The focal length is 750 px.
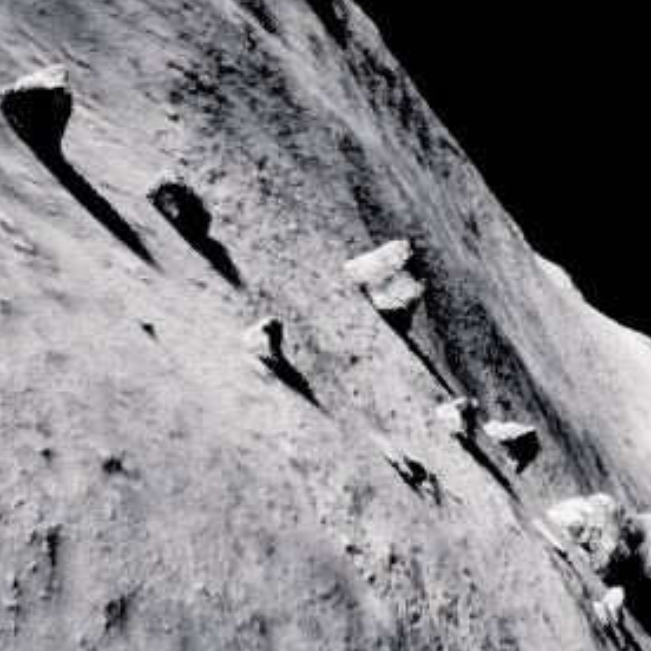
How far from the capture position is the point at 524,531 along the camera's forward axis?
40.1m

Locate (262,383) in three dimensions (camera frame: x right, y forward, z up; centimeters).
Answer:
(-196, 2232, -163)

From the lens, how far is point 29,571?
7.27 m

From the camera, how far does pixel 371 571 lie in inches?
687

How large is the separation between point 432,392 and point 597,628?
1585 centimetres

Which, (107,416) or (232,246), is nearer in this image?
(107,416)

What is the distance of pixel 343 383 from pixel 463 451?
1396cm

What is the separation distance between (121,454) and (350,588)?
22.2 feet

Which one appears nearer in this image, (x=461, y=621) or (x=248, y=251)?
(x=461, y=621)

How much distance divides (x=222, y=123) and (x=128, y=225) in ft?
103

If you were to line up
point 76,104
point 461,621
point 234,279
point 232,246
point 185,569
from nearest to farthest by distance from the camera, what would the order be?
point 185,569 → point 461,621 → point 234,279 → point 76,104 → point 232,246

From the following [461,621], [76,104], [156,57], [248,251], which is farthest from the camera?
[156,57]

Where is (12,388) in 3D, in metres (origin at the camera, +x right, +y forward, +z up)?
(-4.01, 9.24, -0.78)

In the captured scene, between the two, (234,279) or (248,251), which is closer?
(234,279)

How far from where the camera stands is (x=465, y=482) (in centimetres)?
3755

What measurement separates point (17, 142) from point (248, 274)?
14211 mm

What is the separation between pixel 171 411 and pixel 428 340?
58.8 m

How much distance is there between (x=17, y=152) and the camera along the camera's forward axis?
61.6 feet

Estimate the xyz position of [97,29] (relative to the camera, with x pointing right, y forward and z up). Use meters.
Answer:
(-13.25, 41.28, 17.23)

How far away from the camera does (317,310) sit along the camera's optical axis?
130 feet

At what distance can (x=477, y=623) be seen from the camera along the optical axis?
73.4 ft

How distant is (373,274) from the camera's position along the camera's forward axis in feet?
181

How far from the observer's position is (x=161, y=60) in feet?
159
